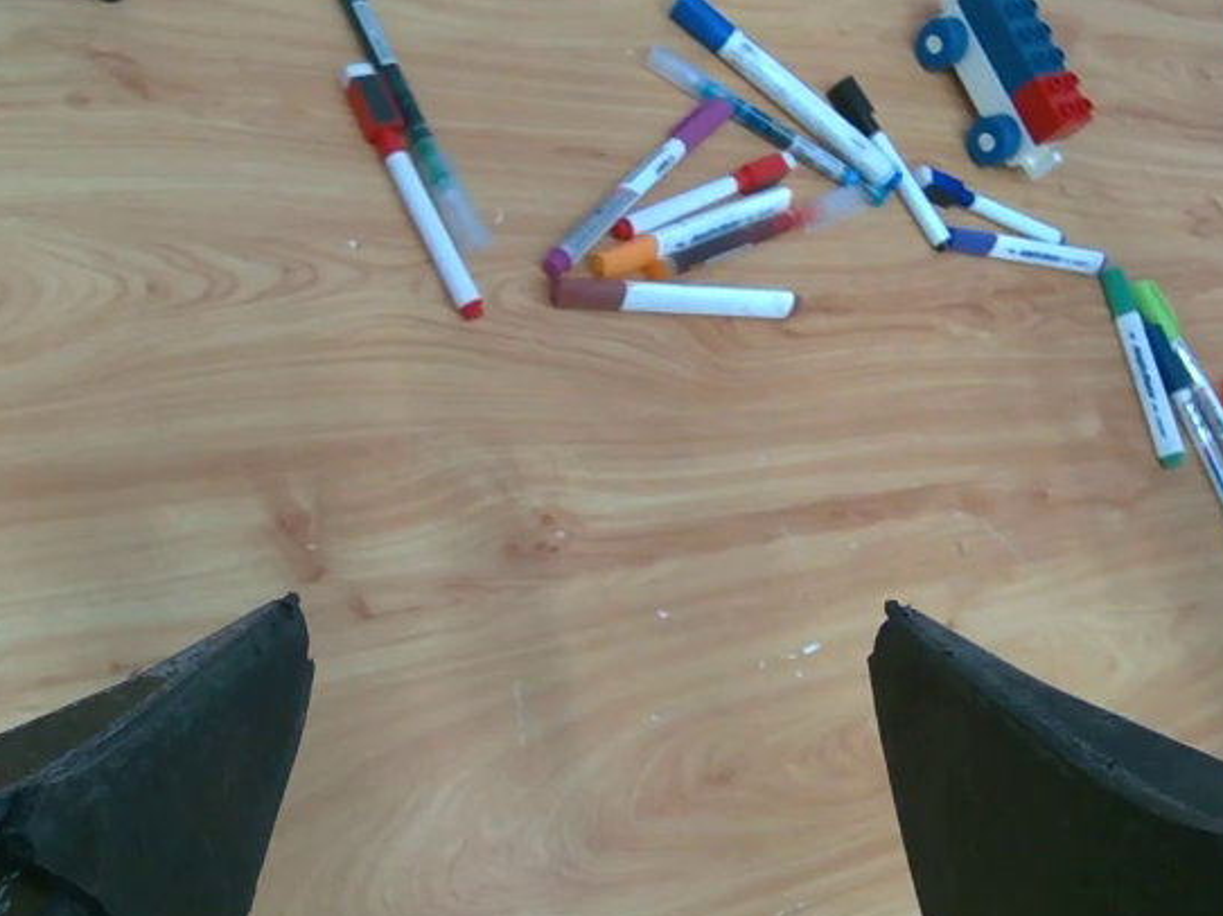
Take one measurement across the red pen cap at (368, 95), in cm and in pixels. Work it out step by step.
Real size: about 3.8 cm
Edge pixels: (354, 63), (393, 150)
Size in pixels = sqrt((393 - 354)^2 + (150 - 63)^2) = 95 px
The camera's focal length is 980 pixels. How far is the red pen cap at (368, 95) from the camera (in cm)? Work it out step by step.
Depth = focal length * real size / size in pixels = 980 * 3.8 / 95 = 39.2 cm
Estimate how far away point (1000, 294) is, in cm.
52.9
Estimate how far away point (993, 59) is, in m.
0.538
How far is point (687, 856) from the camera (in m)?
0.355
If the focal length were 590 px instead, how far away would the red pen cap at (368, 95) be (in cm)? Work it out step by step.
Depth = focal length * real size / size in pixels = 590 * 3.8 / 95 = 23.6 cm
